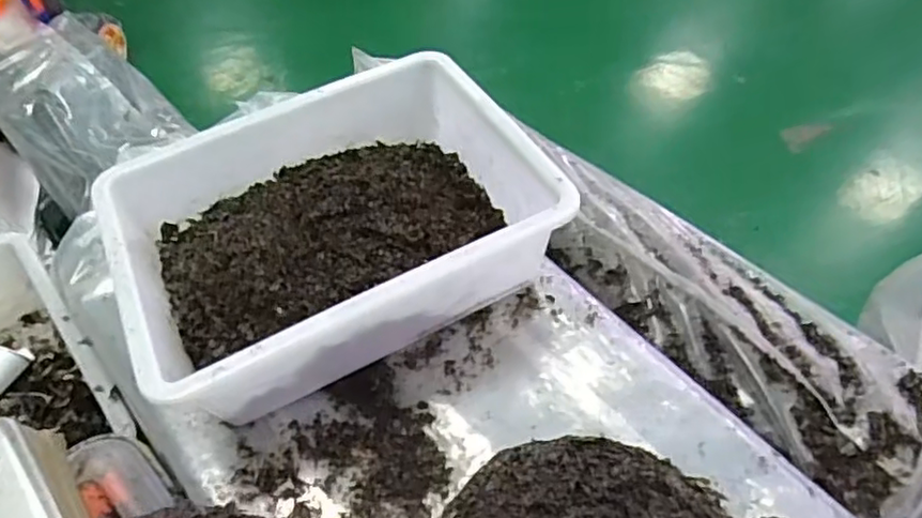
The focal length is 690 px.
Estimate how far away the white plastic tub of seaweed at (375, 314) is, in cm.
62.7
